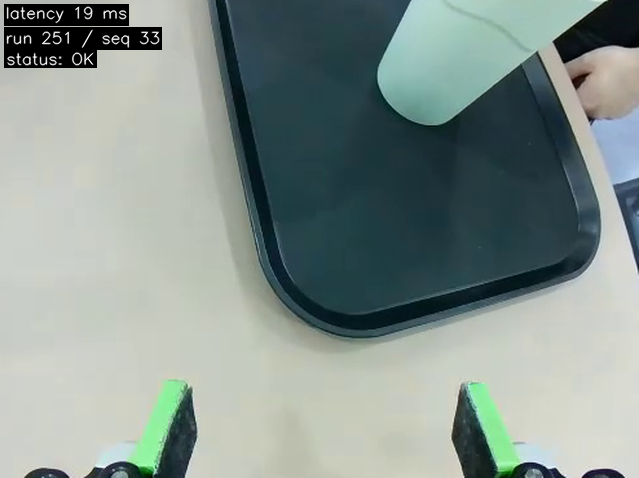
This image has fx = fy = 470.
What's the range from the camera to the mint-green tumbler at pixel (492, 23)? Roughly 0.205 metres.
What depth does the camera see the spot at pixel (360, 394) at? Roughly 0.266 metres.
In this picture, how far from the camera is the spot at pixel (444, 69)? Roughly 0.254 metres.
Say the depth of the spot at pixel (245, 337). Roughly 0.260 metres.
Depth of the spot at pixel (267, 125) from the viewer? Roughly 0.292 metres.
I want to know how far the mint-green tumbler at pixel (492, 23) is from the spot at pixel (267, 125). Roughly 0.151 metres.
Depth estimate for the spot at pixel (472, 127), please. Roughly 0.329 metres.
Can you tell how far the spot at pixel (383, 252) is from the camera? Roughly 0.287 metres.
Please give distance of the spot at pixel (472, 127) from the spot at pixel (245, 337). Roughly 0.221 metres.
